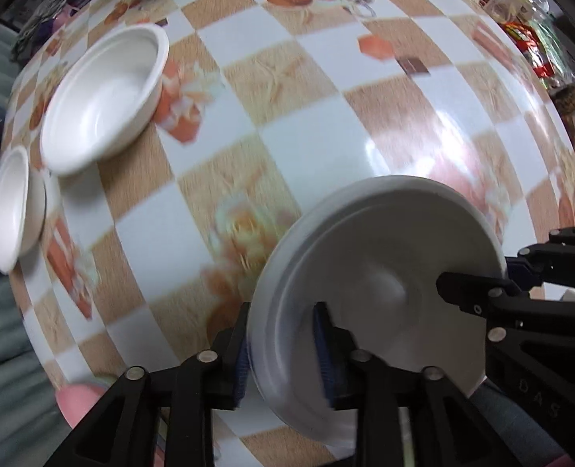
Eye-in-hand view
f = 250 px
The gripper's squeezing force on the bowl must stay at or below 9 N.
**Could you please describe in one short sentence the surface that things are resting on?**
They are on a table covered with a shiny checked cloth with a floral pattern.

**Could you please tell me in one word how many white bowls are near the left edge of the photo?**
Two

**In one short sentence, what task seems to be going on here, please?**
A gripper seems to be grasping or moving a large bowl.

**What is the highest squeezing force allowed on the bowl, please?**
9 N

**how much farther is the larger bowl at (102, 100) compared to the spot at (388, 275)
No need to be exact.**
22 mm.

